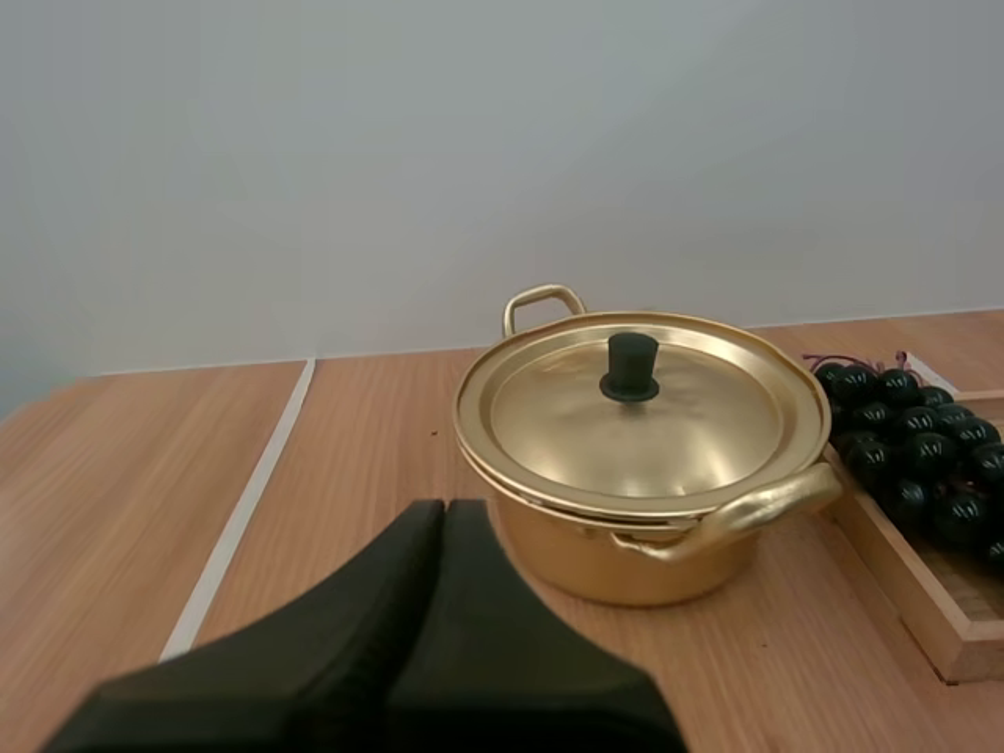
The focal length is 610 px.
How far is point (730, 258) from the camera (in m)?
0.47
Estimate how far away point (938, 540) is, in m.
0.26
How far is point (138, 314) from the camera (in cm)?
47.1
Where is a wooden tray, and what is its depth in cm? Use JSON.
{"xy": [949, 603], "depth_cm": 23.5}
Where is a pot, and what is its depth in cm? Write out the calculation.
Location: (643, 440)
Opposite edges: (454, 413), (826, 501)
Size in the image = sqrt((826 - 454)^2 + (501 - 413)^2) = 382 px
Physical size: about 15.8 cm
Depth = focal length * physical size / size in the image = 610 * 15.8 / 382 = 25.2 cm
